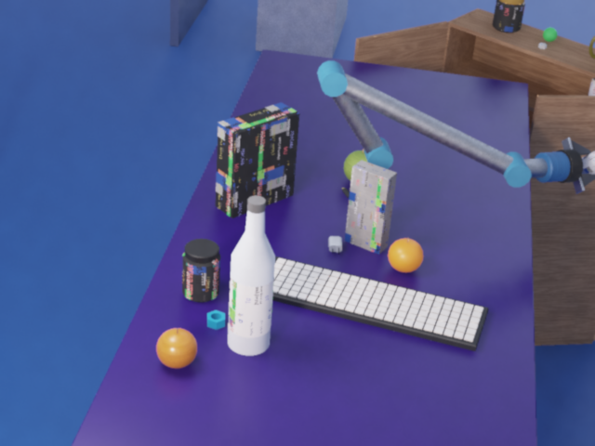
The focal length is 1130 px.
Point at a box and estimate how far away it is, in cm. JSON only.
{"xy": [370, 206], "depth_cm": 227.8}
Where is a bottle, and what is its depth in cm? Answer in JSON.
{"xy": [251, 285], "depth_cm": 193.3}
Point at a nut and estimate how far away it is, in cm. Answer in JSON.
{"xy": [216, 320], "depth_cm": 206.7}
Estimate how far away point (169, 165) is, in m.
4.097
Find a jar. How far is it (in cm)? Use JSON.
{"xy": [201, 270], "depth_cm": 209.2}
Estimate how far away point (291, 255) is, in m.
2.296
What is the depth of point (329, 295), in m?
2.162
